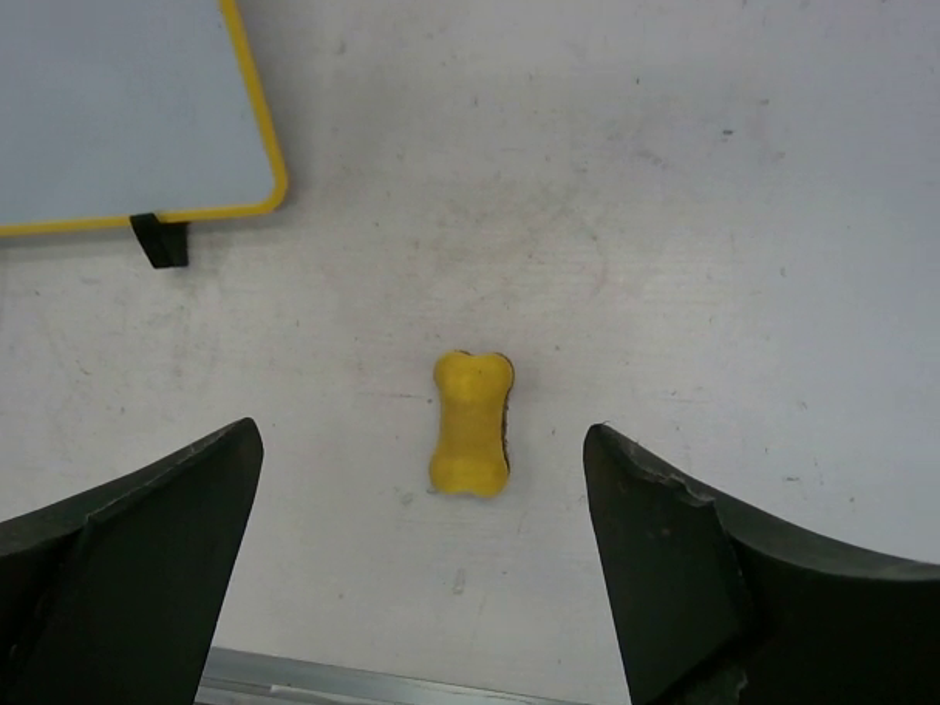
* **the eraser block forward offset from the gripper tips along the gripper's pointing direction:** 9.1 centimetres.
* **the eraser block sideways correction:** 1.9 centimetres to the right.
